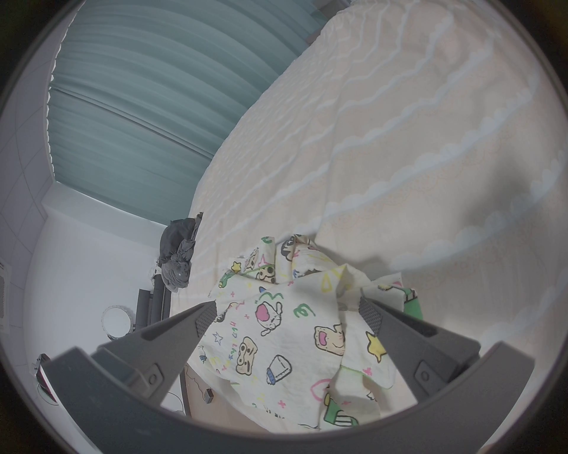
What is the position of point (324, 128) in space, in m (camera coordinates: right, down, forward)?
(0.069, -0.168, 0.227)

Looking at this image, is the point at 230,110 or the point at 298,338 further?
the point at 230,110

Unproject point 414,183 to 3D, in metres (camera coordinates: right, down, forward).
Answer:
(0.120, -0.040, 0.111)

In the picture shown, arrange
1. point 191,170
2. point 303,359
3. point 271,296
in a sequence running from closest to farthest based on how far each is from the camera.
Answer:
point 303,359 → point 271,296 → point 191,170

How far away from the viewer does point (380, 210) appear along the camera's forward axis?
131mm

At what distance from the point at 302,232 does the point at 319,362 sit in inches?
5.72

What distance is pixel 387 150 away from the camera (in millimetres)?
137

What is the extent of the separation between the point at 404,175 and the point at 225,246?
38.0 centimetres

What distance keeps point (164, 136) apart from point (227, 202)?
1.43 meters

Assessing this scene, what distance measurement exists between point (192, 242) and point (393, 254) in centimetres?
78.2

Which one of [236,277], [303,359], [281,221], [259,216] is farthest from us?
[259,216]

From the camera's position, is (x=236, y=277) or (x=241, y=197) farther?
(x=241, y=197)

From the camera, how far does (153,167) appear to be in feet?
4.41

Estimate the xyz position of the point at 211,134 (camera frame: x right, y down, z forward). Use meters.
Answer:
(-0.692, -0.899, 1.257)

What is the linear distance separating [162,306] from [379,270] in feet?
8.40

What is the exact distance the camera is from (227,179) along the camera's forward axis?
573 millimetres

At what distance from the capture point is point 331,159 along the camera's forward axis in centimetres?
19.4

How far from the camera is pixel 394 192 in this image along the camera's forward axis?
0.12 meters

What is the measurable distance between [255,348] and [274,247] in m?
0.13

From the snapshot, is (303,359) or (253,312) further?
(253,312)

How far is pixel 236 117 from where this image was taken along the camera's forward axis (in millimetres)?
1176

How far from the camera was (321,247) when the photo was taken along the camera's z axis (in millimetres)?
168

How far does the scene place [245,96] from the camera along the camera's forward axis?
103.2cm
